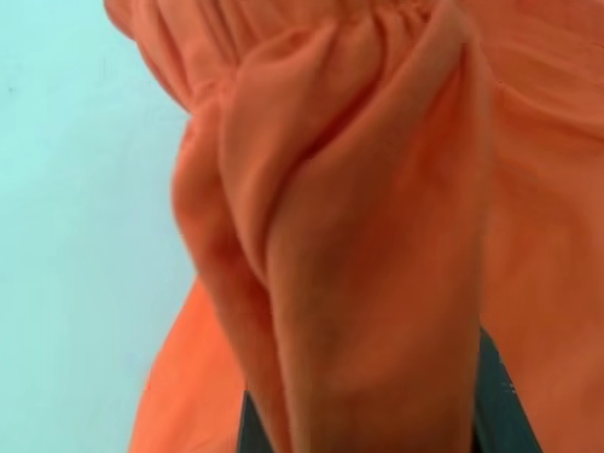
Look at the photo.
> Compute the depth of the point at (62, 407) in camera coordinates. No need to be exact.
About 24 centimetres.
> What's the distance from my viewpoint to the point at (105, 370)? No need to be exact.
About 24 centimetres.
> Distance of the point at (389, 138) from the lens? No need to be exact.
About 7 centimetres.
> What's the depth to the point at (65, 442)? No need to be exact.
About 24 centimetres.
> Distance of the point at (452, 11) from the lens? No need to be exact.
About 7 centimetres.
